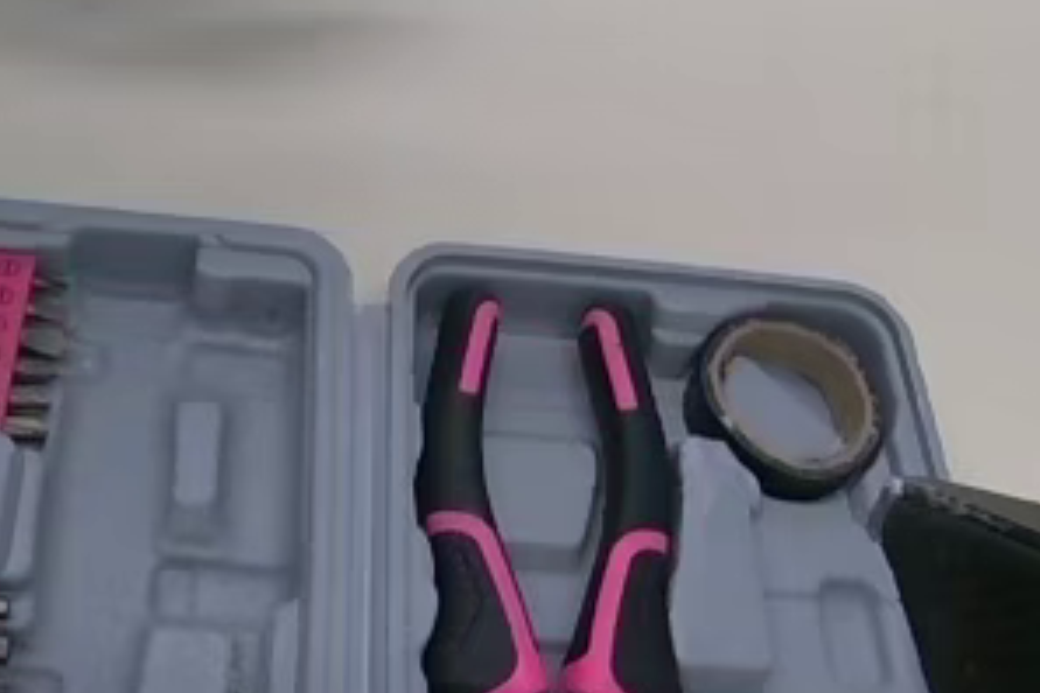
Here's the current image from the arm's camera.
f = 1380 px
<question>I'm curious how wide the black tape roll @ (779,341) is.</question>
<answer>Best guess: 4.3 centimetres.</answer>
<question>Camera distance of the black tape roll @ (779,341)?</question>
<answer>That's 30.8 centimetres.</answer>
